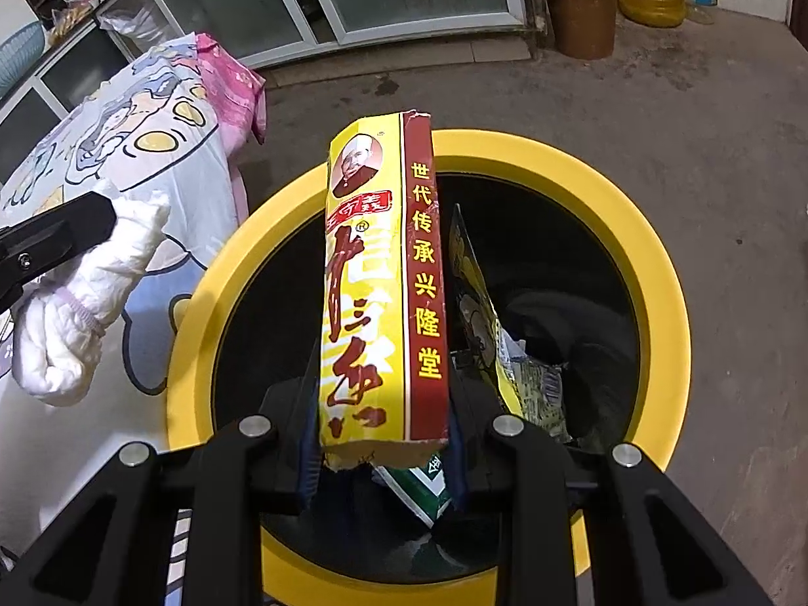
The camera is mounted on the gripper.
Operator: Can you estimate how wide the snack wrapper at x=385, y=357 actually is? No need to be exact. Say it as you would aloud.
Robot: three centimetres
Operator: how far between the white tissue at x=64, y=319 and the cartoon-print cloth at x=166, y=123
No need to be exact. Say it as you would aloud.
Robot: thirty-five centimetres
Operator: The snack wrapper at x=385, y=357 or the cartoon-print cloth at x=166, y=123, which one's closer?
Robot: the snack wrapper
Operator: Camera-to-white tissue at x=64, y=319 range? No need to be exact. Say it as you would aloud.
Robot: ten centimetres
